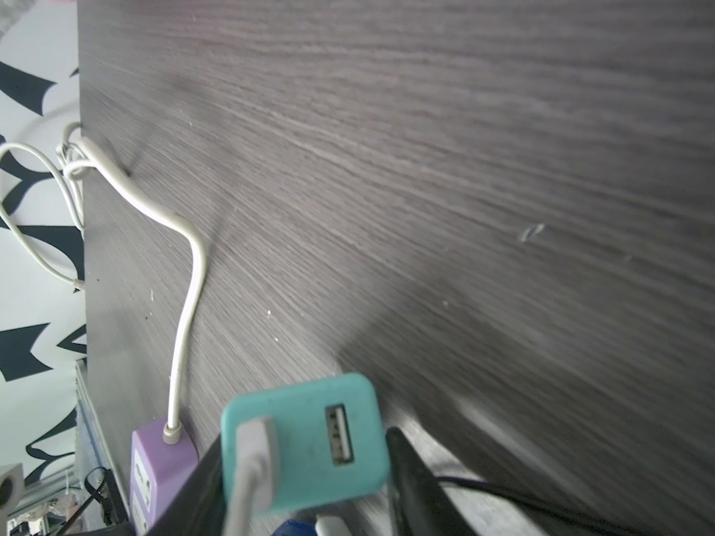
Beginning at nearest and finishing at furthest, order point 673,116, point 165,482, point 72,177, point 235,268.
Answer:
point 673,116
point 235,268
point 165,482
point 72,177

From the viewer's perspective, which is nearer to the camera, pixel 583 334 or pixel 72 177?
pixel 583 334

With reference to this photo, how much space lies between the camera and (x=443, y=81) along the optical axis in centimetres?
9.0

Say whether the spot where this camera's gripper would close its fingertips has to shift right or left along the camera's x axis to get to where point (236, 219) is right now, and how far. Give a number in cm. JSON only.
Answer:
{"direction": "left", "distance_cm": 5.6}

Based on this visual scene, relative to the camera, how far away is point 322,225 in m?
0.121

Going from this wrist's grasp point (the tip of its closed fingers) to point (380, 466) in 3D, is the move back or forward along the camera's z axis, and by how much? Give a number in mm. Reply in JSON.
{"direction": "back", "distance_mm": 20}

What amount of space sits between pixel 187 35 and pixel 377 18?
5.33 inches

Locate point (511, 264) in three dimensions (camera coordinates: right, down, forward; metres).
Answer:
(0.041, -0.001, 0.086)

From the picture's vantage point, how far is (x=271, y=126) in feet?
0.435

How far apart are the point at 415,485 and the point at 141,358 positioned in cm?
31.3

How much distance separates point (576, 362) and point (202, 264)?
7.01 inches

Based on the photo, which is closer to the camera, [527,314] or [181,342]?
[527,314]

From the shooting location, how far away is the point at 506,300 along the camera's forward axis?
8.7 cm

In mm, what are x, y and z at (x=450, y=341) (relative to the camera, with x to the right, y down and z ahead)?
(28, 21, 97)

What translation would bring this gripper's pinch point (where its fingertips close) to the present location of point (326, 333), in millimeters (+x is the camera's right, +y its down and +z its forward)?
(-4, -25, 33)

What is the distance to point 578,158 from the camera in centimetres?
7.6

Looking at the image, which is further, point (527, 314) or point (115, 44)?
point (115, 44)

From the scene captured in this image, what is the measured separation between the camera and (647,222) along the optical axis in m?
0.071

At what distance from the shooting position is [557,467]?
0.084 meters

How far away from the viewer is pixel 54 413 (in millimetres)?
519

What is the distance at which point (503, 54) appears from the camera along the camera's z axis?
0.082 metres

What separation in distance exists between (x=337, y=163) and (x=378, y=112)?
0.073ft

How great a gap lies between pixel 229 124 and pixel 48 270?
493mm

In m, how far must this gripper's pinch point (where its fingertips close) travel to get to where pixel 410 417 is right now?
0.032

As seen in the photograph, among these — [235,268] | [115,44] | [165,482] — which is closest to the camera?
[235,268]

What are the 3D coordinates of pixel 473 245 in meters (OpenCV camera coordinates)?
(0.033, -0.006, 0.091)

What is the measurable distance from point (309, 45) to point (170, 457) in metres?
0.258
